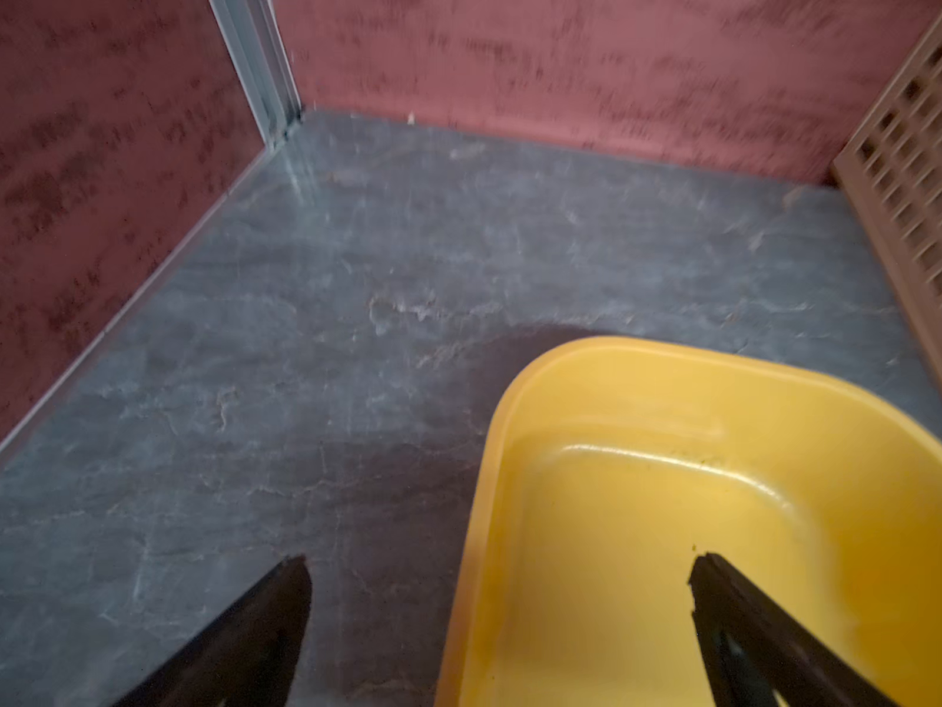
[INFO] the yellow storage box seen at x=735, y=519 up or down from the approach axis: Down
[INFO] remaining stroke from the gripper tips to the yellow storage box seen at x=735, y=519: 6.8 cm
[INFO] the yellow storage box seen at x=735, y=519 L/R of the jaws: Right
